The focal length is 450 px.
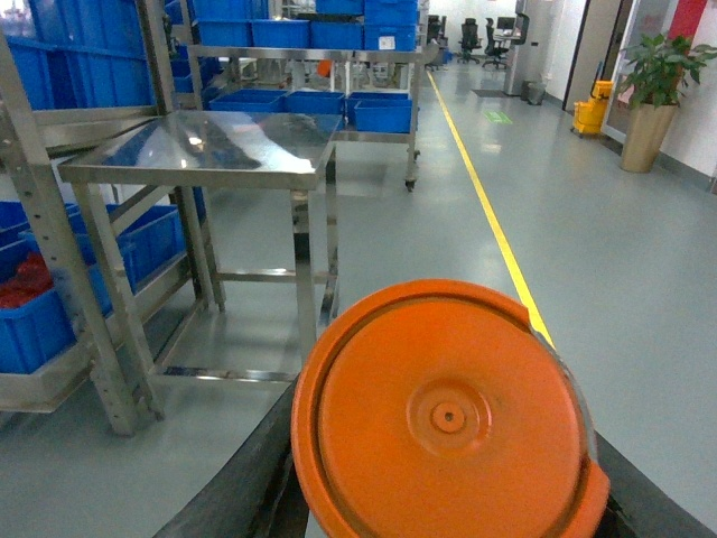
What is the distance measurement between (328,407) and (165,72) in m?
1.58

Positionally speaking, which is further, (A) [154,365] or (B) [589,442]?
(A) [154,365]

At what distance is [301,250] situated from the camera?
1.02 m

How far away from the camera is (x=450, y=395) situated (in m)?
0.07

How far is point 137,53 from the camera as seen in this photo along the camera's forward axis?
1335mm

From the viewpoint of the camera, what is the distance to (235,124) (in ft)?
4.26

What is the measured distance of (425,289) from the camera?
7.2cm

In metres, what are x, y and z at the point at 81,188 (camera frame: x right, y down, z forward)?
(-0.610, -0.193, 0.958)

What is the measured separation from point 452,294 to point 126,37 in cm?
156.0

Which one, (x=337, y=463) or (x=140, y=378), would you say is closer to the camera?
(x=337, y=463)

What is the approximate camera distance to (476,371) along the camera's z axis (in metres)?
0.07

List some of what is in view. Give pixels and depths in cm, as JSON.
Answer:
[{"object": "orange cap", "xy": [448, 421], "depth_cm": 6.7}]

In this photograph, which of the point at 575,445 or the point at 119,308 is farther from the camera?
the point at 119,308

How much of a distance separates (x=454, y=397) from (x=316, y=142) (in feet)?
3.72

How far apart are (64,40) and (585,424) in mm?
1408

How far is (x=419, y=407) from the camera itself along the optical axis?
0.07m

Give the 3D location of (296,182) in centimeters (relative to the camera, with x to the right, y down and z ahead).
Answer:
(-14.5, -20.1, 93.3)

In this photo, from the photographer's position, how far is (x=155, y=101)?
142.8 cm
